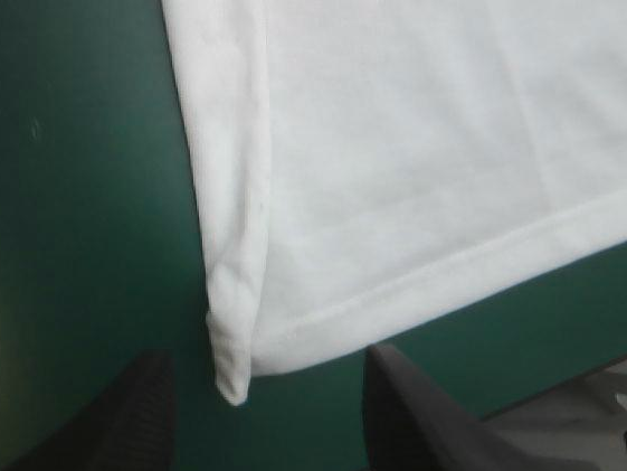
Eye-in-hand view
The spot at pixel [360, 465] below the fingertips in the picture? Yes.
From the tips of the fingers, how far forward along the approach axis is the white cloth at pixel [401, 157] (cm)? 11.9 centimetres.
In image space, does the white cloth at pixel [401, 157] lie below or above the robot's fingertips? Above.
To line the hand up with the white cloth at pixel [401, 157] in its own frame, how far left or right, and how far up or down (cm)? 5.5 centimetres right, 2.5 centimetres up.
